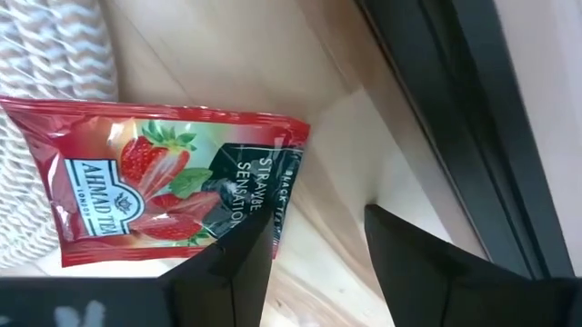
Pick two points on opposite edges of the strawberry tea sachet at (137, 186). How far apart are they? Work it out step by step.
Actual size ≈ 7.0 cm
Edge pixels: (43, 182), (290, 194)
Apparent size = sqrt((290 - 43)^2 + (194 - 182)^2) = 247 px
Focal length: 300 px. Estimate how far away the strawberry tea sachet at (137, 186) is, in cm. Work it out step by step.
Depth = focal length * actual size / apparent size = 300 * 7.0 / 247 = 8.5 cm
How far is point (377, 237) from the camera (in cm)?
9.4
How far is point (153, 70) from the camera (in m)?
0.073
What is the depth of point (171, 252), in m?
0.103
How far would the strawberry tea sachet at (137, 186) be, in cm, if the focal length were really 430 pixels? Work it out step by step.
Depth = focal length * actual size / apparent size = 430 * 7.0 / 247 = 12.2 cm
